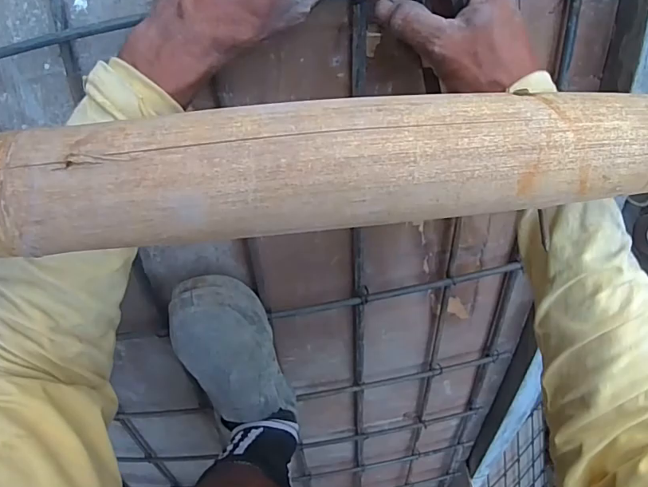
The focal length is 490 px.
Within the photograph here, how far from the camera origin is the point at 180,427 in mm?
658

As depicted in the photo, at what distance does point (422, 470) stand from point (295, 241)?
713 mm

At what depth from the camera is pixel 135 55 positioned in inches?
9.58

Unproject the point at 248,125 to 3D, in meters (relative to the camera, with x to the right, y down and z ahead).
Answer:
(-0.026, -0.040, 0.163)

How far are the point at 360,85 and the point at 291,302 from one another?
253 millimetres

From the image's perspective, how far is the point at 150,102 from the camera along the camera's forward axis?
0.237 meters

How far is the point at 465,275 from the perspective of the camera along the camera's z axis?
1.745 feet

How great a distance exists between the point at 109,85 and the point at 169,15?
0.051 metres

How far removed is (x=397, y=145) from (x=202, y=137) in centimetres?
6.7

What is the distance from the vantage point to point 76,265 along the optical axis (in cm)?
23.8

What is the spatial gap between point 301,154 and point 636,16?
35.4cm

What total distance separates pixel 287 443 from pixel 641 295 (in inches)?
14.80

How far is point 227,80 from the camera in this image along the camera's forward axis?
35.3cm

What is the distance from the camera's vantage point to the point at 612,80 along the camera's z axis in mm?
381

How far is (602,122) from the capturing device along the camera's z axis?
0.588ft

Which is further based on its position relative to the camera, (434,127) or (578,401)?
(578,401)

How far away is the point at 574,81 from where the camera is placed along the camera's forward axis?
40.5 cm

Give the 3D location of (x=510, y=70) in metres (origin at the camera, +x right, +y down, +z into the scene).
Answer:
(0.105, -0.097, 0.250)

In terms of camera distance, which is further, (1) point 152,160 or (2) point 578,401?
(2) point 578,401

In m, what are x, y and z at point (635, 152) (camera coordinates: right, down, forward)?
(0.137, -0.037, 0.182)
